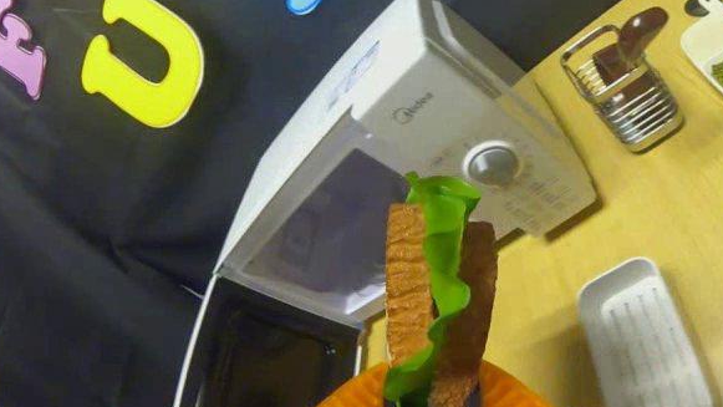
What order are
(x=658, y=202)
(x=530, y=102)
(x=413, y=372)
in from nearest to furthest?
(x=413, y=372) < (x=658, y=202) < (x=530, y=102)

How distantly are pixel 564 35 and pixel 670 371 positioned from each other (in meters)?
0.557

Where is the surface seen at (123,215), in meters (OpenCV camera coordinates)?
(-0.634, 0.040, 0.922)

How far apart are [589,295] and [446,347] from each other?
9.25 inches

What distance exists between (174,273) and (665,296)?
1.084 m

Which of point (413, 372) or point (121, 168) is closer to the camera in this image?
point (413, 372)

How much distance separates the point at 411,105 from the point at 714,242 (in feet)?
0.885

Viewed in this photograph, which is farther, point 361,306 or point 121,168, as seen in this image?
point 121,168

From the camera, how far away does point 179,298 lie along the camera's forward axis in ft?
2.942

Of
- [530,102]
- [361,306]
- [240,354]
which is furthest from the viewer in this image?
[361,306]

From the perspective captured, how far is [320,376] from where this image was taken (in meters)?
0.507

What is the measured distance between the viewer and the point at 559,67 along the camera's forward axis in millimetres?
512

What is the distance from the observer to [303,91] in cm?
66.5

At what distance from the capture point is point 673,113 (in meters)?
0.277

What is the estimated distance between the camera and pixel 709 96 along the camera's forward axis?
0.265 meters

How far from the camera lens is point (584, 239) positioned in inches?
13.53

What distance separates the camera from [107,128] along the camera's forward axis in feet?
2.478

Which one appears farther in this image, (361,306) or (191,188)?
(191,188)

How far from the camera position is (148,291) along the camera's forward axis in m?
0.877

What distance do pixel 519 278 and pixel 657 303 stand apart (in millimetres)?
168

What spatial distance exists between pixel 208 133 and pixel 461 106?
0.607 m

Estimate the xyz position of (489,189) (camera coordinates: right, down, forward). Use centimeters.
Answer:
(11.0, -1.3, 33.0)

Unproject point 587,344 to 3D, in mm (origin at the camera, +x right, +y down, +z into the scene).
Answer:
(186, 138, 278)
